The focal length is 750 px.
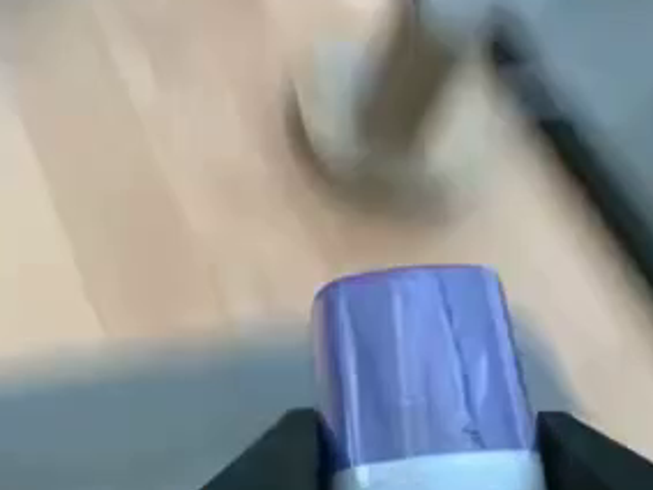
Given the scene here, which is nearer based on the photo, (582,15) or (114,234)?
(114,234)

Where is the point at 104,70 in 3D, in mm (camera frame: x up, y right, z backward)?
(75, -96, -336)

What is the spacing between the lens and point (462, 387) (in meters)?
0.089

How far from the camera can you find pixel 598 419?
30.9 cm

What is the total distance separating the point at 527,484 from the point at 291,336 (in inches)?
8.02

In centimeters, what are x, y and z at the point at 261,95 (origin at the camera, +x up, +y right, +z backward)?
(6.9, -3.0, -36.0)

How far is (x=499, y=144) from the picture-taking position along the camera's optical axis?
1.308 ft

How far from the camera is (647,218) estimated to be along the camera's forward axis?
376mm

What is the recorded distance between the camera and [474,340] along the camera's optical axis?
93mm

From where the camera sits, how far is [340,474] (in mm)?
86

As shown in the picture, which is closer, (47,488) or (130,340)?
(47,488)

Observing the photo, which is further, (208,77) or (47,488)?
(208,77)

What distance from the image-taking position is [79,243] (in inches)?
11.01

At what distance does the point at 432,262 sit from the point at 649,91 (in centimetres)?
204.6

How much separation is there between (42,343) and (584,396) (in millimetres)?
218

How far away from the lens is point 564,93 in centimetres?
41.5

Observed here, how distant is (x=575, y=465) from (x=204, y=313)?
21.0 centimetres

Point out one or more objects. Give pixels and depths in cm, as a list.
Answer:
- purple plug adapter (416, 394): 8.9 cm
